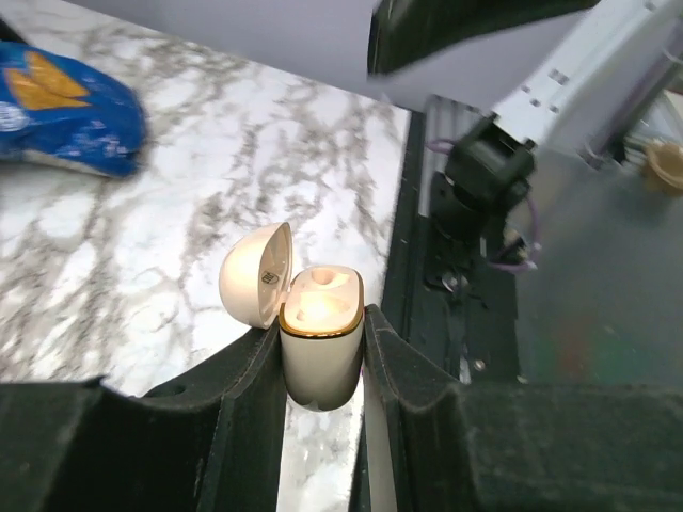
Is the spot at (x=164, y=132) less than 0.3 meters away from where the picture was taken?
nope
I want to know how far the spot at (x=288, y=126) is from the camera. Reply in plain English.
Around 0.587 meters.
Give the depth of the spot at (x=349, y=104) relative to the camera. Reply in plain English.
I'd estimate 0.656 meters.
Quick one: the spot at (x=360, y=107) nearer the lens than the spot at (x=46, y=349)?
nope
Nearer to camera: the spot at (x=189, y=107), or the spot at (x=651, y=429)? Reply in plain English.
I'd say the spot at (x=651, y=429).
